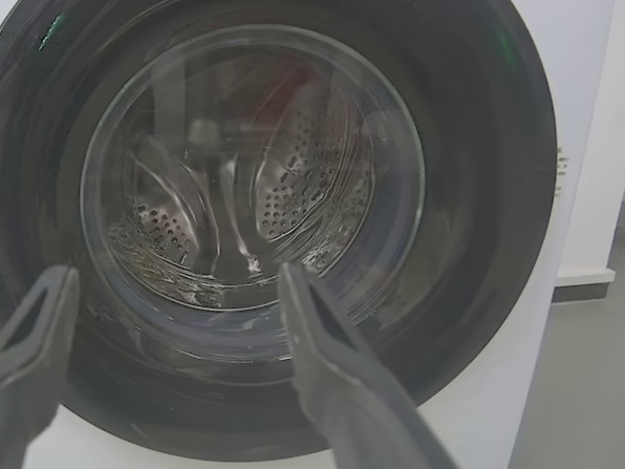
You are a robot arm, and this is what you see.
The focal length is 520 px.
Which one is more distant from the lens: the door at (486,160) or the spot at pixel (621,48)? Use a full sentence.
Comparing the door at (486,160) with the spot at pixel (621,48), the object at greater depth is the spot at pixel (621,48).
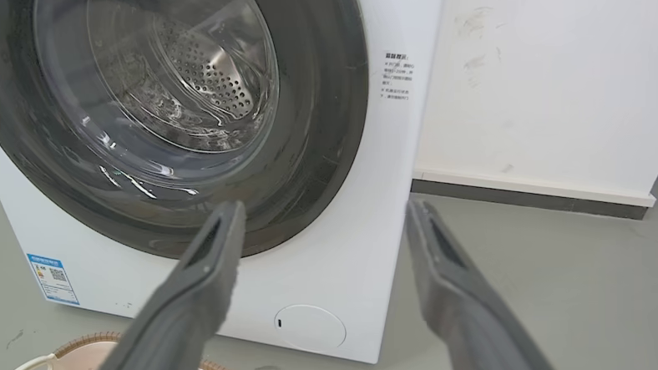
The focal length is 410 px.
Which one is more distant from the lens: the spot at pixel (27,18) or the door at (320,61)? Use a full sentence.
Comparing the spot at pixel (27,18) with the door at (320,61), the object at greater depth is the spot at pixel (27,18).
